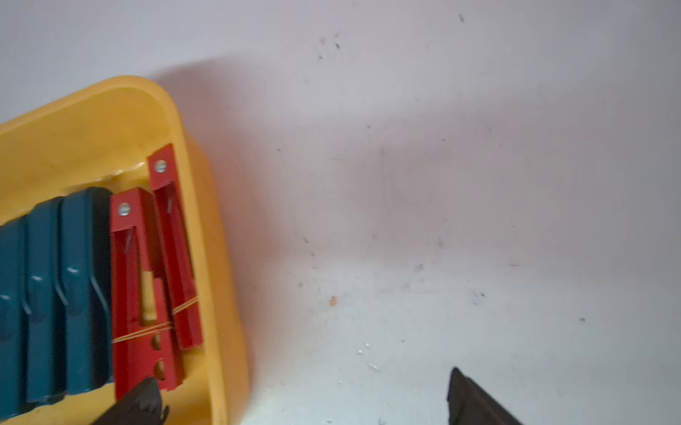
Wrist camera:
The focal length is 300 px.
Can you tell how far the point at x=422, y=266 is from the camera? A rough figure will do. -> about 21 cm
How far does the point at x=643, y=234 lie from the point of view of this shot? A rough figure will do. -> about 20 cm
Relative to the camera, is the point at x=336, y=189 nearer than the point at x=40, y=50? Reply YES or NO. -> YES
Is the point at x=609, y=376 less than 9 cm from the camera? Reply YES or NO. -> NO
